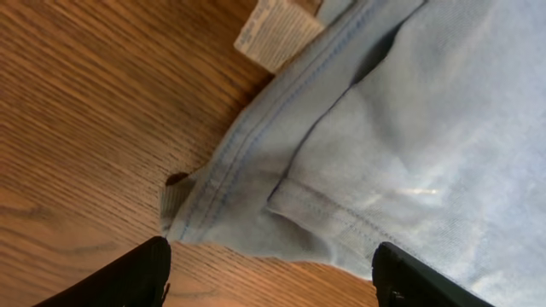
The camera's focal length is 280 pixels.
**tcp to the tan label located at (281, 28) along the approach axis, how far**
Approximately 0.051m.

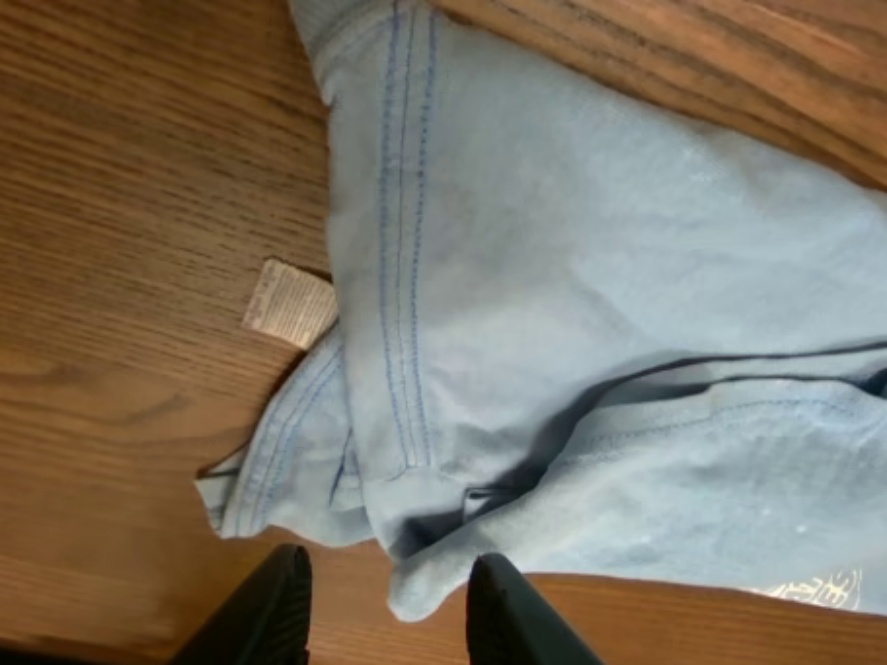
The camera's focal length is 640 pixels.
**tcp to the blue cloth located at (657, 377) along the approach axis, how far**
Approximately 0.095m.

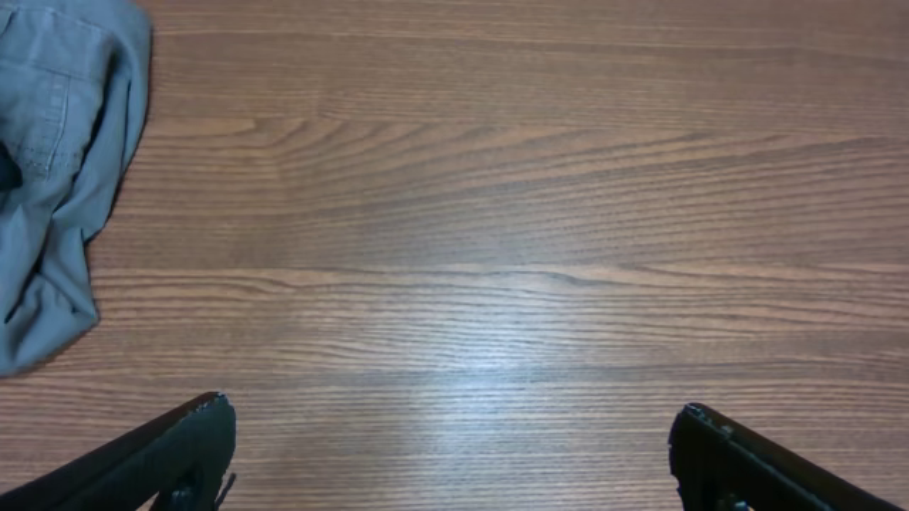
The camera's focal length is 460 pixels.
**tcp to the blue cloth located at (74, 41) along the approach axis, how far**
Approximately 0.259m.

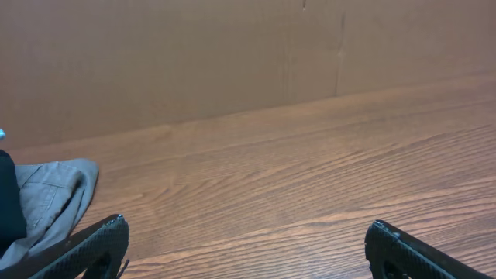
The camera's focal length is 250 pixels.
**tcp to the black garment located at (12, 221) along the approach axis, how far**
Approximately 0.129m.

